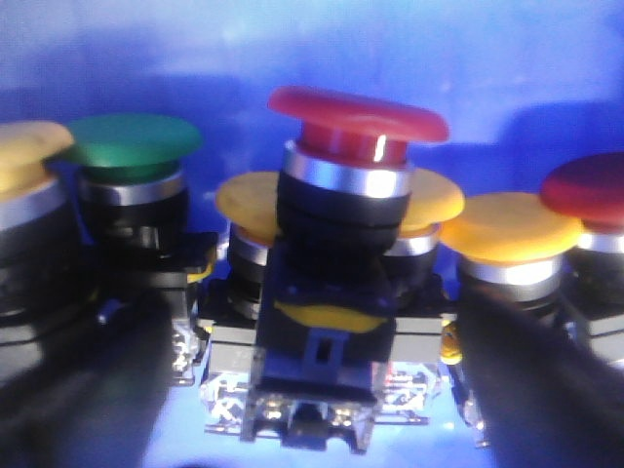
1. Distance, the green button located at (x=133, y=144) to the spot at pixel (x=291, y=180)? Give it in inches. Number only.
1.7
2. Measure how far the spot at pixel (x=168, y=327) and the spot at pixel (x=472, y=187) are from each other. Give it in inches. Number only.
3.9
3. Give me the difference in range between the spot at pixel (x=351, y=84) and the spot at pixel (x=168, y=327), the first being farther. Give it in inches. Number only.
1.2
4. In this picture, how far from the camera is the green button located at (x=133, y=144)? Give it in inches. Number only.
4.5
5. The spot at pixel (x=12, y=70) vs the spot at pixel (x=291, y=180), which is nearer the lens?
spot at pixel (x=291, y=180)
6. Depth to the spot at pixel (x=391, y=110), please. Give it in inches. Number only.
3.3
